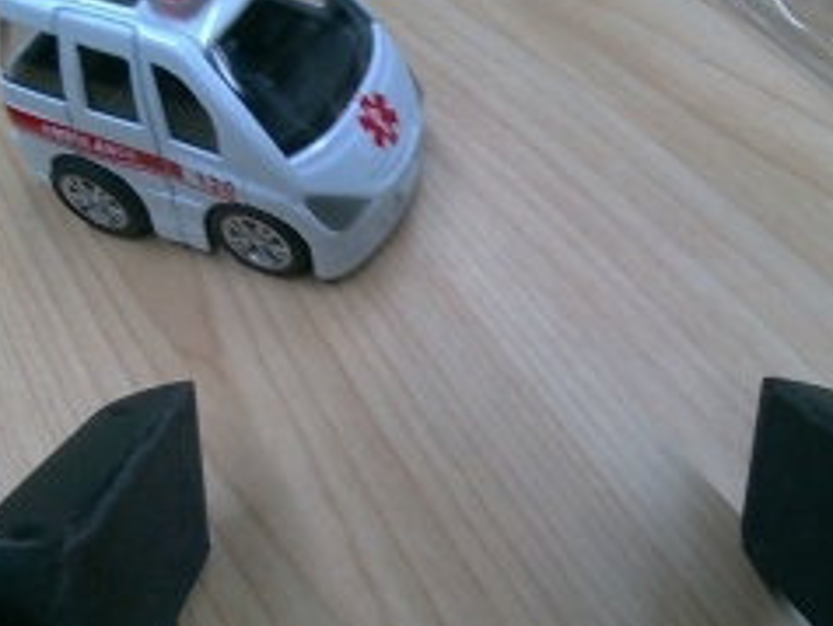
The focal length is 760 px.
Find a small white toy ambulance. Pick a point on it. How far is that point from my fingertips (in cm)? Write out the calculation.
Where the fingertips would meet: pixel (471, 428), depth ≈ 11.2 cm
Small white toy ambulance: pixel (215, 99), depth ≈ 10.3 cm
Forward = object depth - fingertip depth = 10.3 - 11.2 = -0.9 cm
Right of the fingertips ≈ -3.5 cm
Down from the fingertips ≈ -4.5 cm
Straight-line distance = √(forward² + right² + down²) = √((-0.9)² + (-3.5)² + (-4.5)²) = 5.8 cm
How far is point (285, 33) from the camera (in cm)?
11.2
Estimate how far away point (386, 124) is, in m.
0.12
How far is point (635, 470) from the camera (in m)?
0.11
